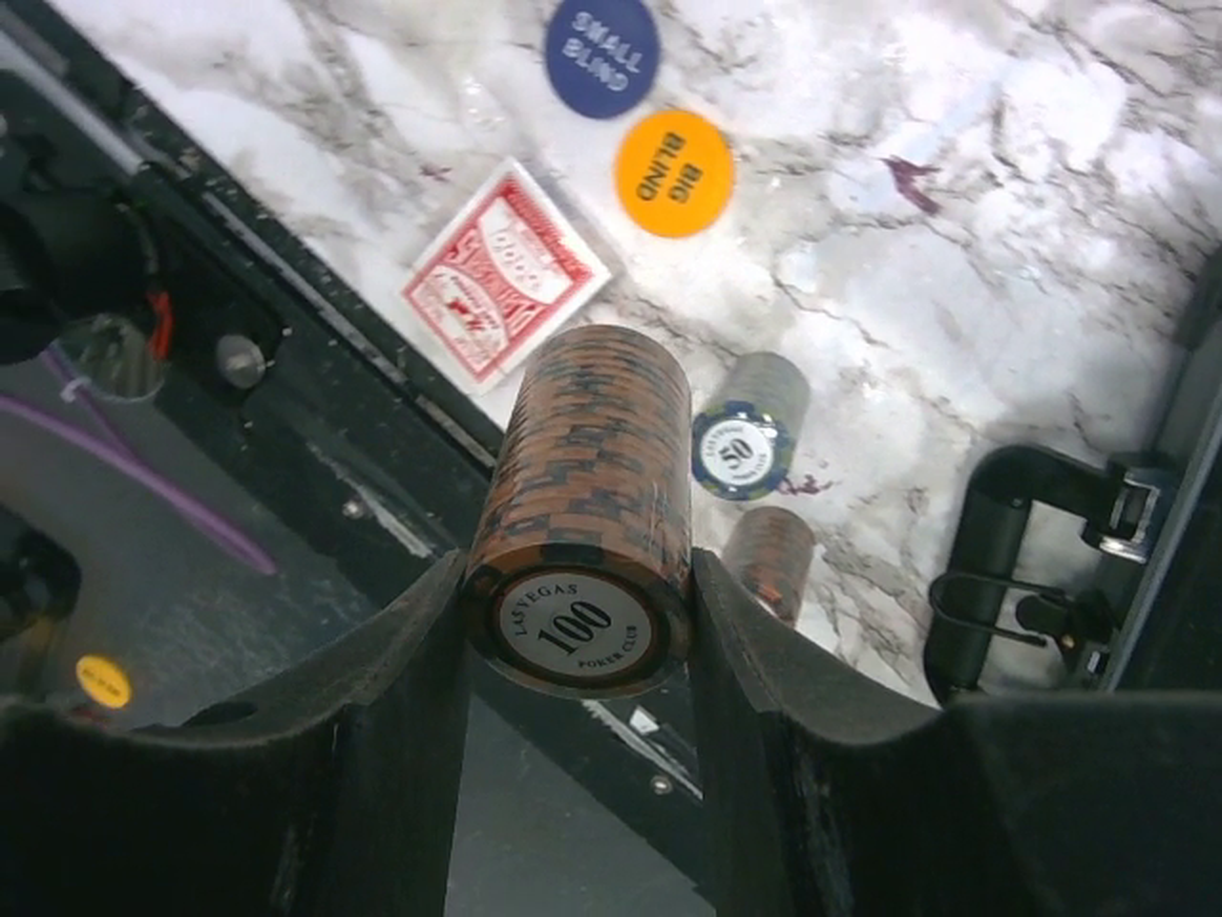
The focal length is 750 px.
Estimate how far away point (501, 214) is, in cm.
31.6
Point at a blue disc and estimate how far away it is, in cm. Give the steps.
Pixel: (604, 46)
Opposite edges: (547, 59), (659, 59)
Apparent span = 659 - 547 = 112 px
Physical span: about 4.6 cm
Depth = focal length * physical span / apparent span = 750 * 4.6 / 112 = 30.8 cm
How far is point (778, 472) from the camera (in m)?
0.27
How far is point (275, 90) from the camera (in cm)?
34.3
